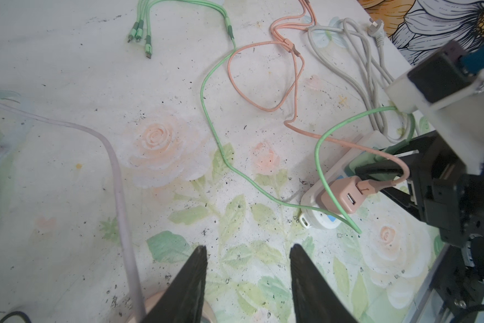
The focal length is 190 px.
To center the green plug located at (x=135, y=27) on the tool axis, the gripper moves 171 mm to the left and 116 mm up.
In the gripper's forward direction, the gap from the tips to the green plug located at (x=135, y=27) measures 275 mm.
